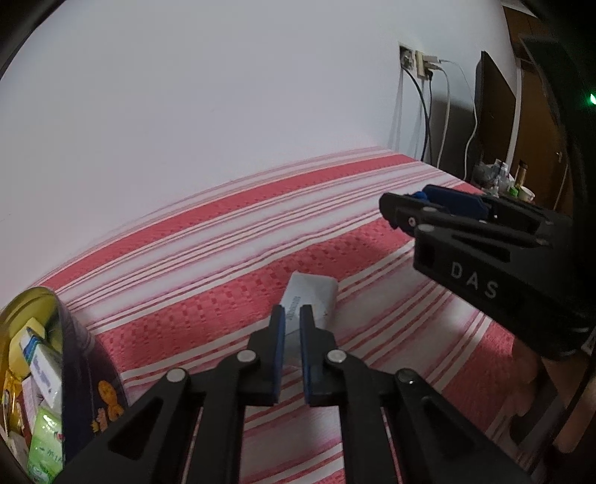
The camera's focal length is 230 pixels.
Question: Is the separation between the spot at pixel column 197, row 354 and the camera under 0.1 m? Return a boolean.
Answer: false

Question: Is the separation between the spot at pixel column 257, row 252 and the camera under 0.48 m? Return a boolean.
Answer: true

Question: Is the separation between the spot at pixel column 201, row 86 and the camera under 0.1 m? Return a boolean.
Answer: false

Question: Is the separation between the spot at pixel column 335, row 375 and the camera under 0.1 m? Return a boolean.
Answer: true

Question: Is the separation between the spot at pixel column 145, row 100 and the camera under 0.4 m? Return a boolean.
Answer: true

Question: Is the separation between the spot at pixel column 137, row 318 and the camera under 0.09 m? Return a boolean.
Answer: false

